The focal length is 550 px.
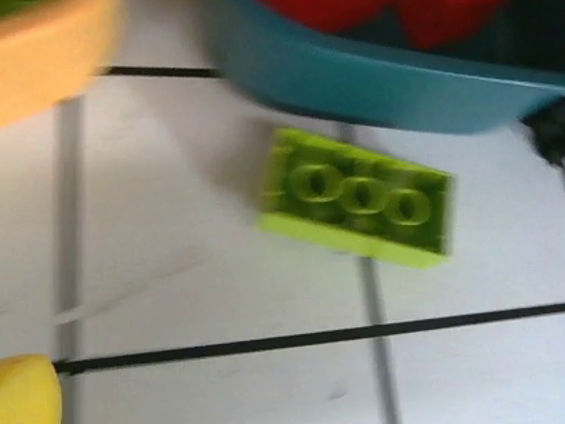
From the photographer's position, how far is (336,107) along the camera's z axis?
18.6 centimetres

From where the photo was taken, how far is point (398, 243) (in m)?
0.177

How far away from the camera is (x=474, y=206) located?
8.44 inches

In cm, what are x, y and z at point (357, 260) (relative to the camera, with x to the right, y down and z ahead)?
(2.7, 1.7, 19.6)

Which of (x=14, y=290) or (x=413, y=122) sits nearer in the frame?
(x=14, y=290)

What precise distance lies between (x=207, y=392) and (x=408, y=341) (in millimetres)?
71

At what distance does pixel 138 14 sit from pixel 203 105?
4.3 cm

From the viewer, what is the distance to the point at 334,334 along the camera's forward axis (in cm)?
18.7

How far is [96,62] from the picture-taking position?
17.4 cm

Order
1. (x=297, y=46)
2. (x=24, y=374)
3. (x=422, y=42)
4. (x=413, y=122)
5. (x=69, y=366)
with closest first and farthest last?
(x=24, y=374) < (x=297, y=46) < (x=69, y=366) < (x=413, y=122) < (x=422, y=42)

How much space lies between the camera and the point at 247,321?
182 mm

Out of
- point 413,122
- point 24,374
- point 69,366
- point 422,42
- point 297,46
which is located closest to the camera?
point 24,374

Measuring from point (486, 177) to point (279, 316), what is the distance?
0.104 meters

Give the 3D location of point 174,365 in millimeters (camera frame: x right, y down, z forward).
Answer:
(-33, 47, 173)

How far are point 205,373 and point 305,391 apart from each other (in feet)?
0.108

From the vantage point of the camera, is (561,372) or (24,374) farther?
(561,372)

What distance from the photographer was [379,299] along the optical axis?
7.65 inches

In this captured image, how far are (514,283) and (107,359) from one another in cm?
14.9

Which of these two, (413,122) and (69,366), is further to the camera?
(413,122)

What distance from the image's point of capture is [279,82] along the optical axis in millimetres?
174

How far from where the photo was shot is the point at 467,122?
0.195m

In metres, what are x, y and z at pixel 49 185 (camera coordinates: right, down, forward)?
(-0.075, -0.009, 0.180)

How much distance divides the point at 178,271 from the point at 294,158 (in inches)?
2.09
